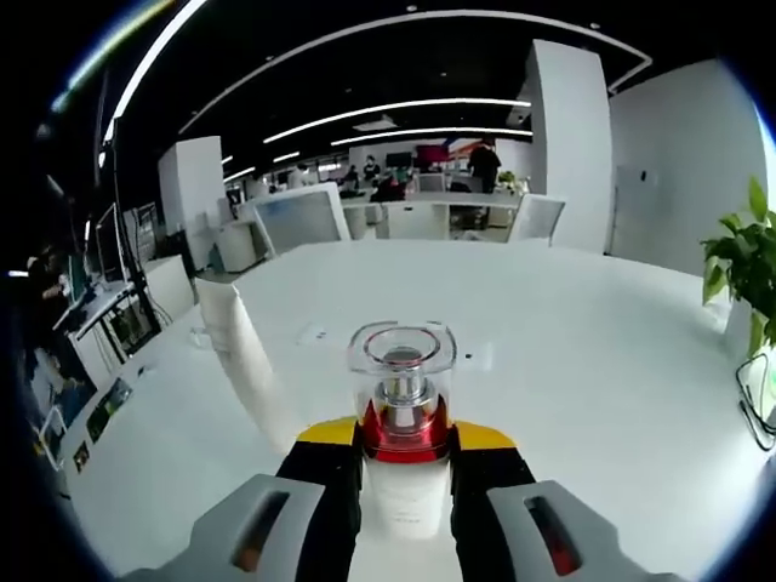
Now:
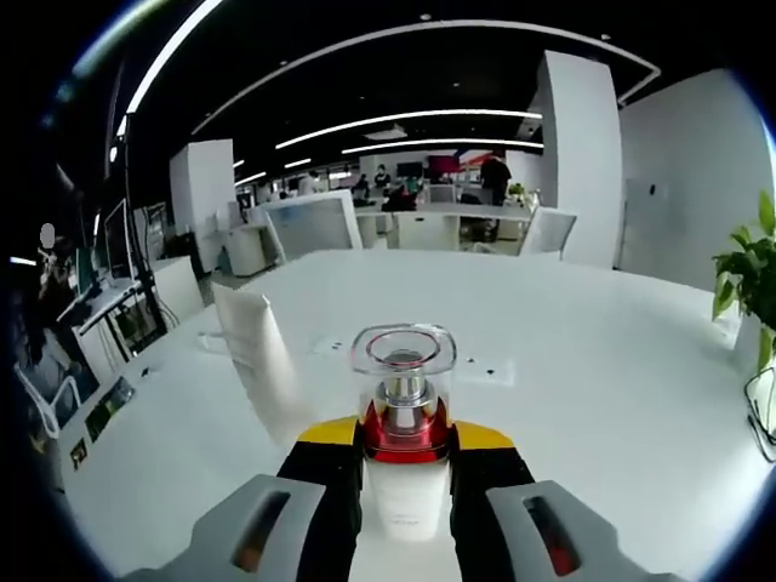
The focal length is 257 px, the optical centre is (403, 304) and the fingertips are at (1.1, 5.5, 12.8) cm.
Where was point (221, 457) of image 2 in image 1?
[216, 454]
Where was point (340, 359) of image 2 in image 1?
[326, 349]
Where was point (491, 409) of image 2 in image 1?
[477, 397]
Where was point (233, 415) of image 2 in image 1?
[224, 408]
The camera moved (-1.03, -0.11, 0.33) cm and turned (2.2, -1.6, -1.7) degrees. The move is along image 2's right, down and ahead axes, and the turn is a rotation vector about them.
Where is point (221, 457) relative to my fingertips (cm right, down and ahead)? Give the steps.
Match in image 1: (216, 454)
Lens distortion: too large to triangulate
Estimated depth ≈ 18.6 cm
Right of the camera ≈ -19.6 cm
Down from the camera ≈ 16.5 cm
Offset = (right, down, depth) − fingertips = (-19.6, 16.5, 18.6) − (1.1, 5.5, 12.8) = (-20.7, 11.0, 5.8) cm
Would the fingertips close on that exact spot? no
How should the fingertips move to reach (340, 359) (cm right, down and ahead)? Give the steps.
Match in image 1: (326, 349)
Lens distortion: small
Corrected for the turn = (326, 349) rotated by (-2.2, 1.6, 1.7) degrees = (332, 357)
Shift in x = 332 − 340 = -8 px, too small to triangulate
Estimated depth ≈ 35.2 cm
Right of the camera ≈ -9.1 cm
Down from the camera ≈ 7.9 cm
Offset = (right, down, depth) − fingertips = (-9.1, 7.9, 35.2) − (1.1, 5.5, 12.8) = (-10.2, 2.4, 22.4) cm
Would the fingertips close on that exact spot? no
